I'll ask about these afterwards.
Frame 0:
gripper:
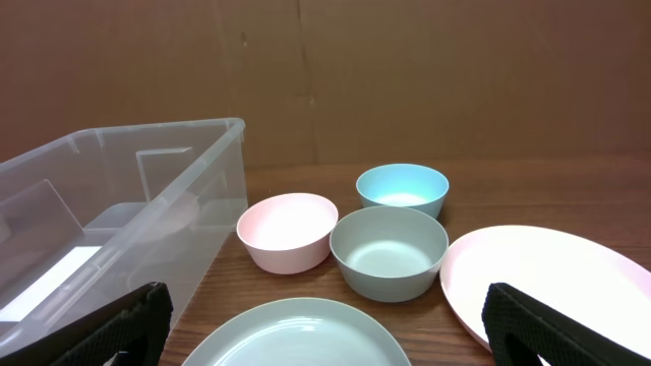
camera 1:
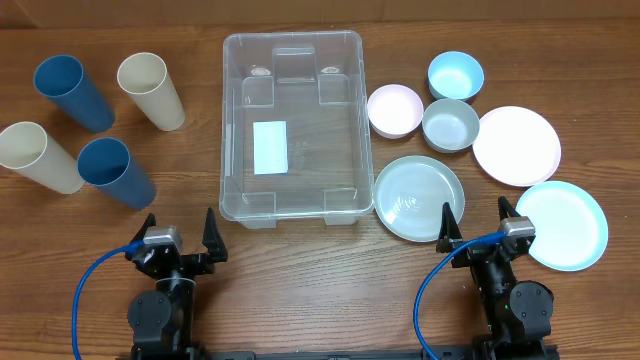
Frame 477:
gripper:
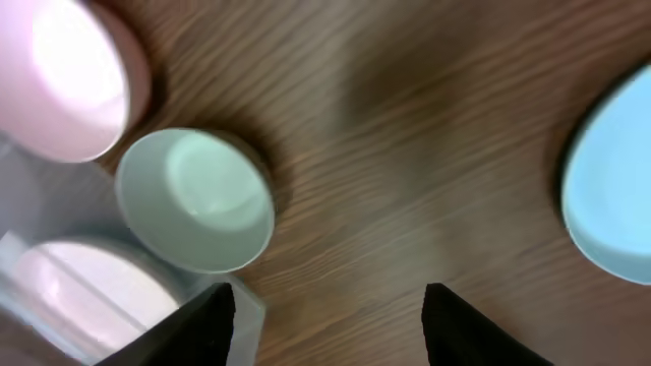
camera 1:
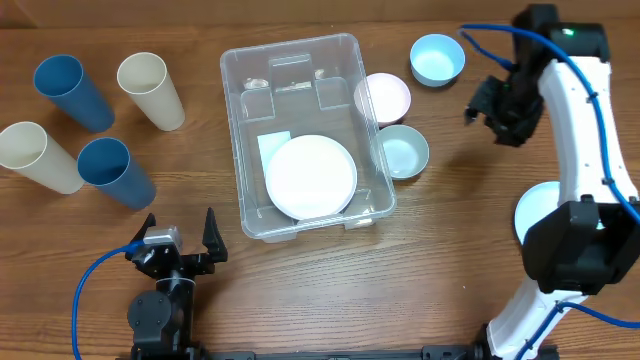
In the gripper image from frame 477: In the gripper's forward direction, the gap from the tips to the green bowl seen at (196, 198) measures 7.4 in.
